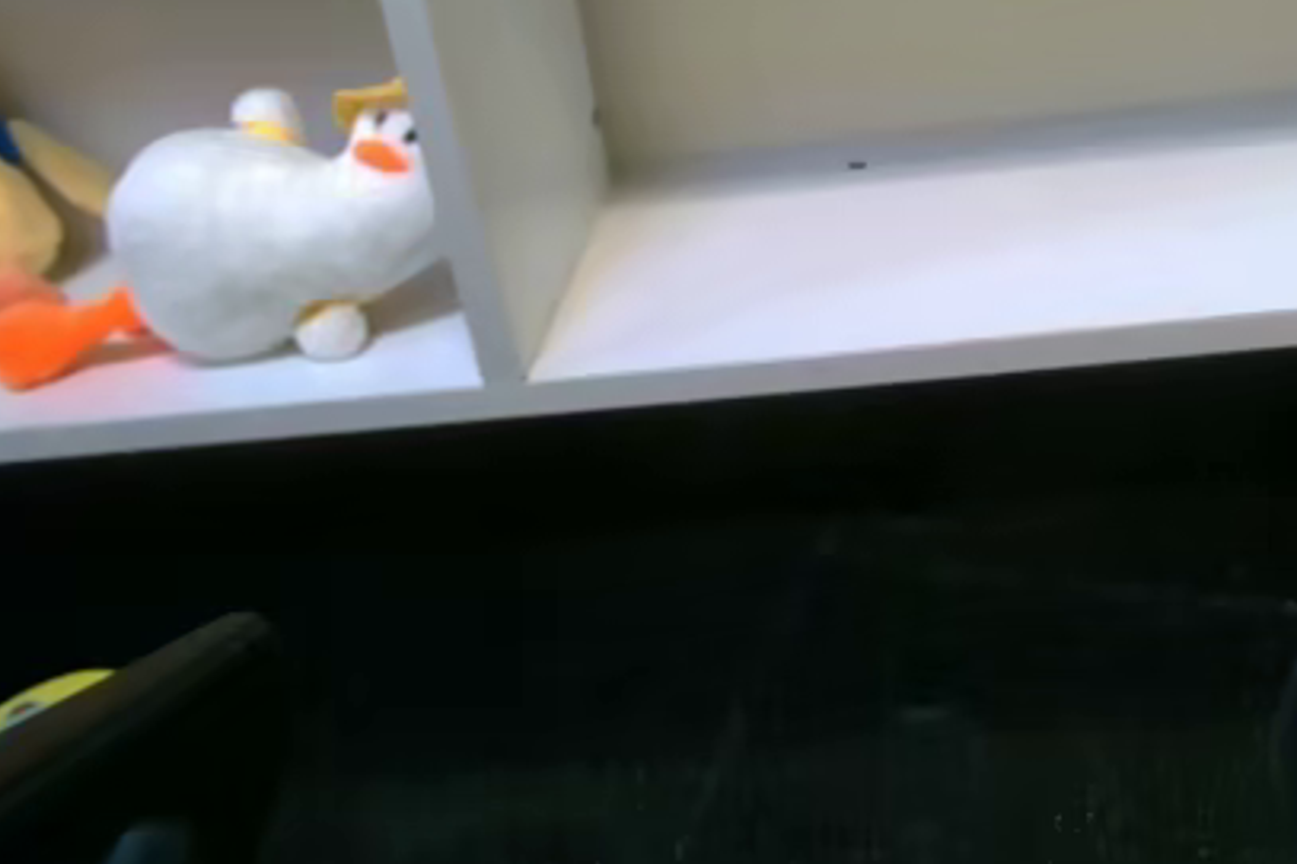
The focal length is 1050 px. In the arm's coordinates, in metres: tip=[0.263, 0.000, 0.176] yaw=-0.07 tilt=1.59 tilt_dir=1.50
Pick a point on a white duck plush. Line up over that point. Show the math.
White duck plush: at (250, 234)
Going straight down, the gripper lands: below the image
Offset right in the image ≈ -0.177 m
Offset up in the image ≈ 0.222 m
Image right, in the arm's axes = (cos(yaw), sin(yaw)) = (cos(-0.07), sin(-0.07)) = (0.998, -0.070)
Image up, in the arm's axes = (-sin(yaw), cos(yaw)) = (0.070, 0.998)
Move = offset right * image right + offset up * image up = -0.177 * (0.998, -0.070) + 0.222 * (0.070, 0.998) = (-0.161, 0.234) m
Target = tip + move = (0.263, 0.000) + (-0.161, 0.234) = (0.102, 0.234) m
Length of the move = sqrt((-0.161)^2 + 0.234^2) = 0.284 m
Already lined up (within 0.02 m)? 0.284 >= 0.02, so no
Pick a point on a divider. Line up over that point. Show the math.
Divider: at (460, 58)
Going straight down, the gripper lands: below the image
Offset right in the image ≈ -0.093 m
Offset up in the image ≈ 0.211 m
Image right, in the arm's axes = (cos(yaw), sin(yaw)) = (cos(-0.07), sin(-0.07)) = (0.998, -0.070)
Image up, in the arm's axes = (-sin(yaw), cos(yaw)) = (0.070, 0.998)
Move = offset right * image right + offset up * image up = -0.093 * (0.998, -0.070) + 0.211 * (0.070, 0.998) = (-0.078, 0.217) m
Target = tip + move = (0.263, 0.000) + (-0.078, 0.217) = (0.185, 0.217) m
Length of the move = sqrt((-0.078)^2 + 0.217^2) = 0.231 m
Already lined up (within 0.02 m)? 0.231 >= 0.02, so no
